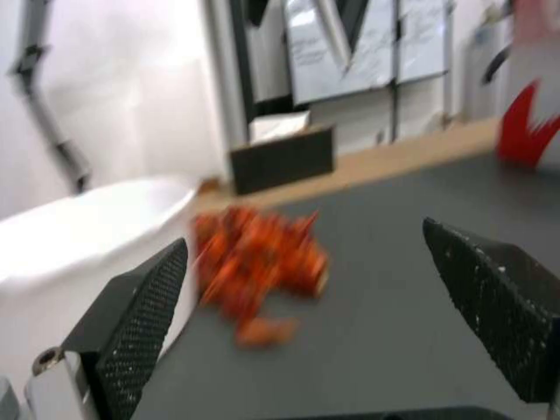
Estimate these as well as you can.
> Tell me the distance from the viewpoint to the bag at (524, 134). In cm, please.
43.0 centimeters.
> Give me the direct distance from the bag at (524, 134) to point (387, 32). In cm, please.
About 225.7 centimeters, straight-line.
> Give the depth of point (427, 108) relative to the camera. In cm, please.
286.8 centimeters or so.
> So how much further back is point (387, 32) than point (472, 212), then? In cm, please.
Around 199.2 centimeters deeper.
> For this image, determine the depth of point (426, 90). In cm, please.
It's roughly 281.1 centimeters from the lens.
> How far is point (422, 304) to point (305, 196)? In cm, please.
About 31.4 centimeters.
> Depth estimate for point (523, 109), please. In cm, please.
Roughly 42.4 centimeters from the viewpoint.
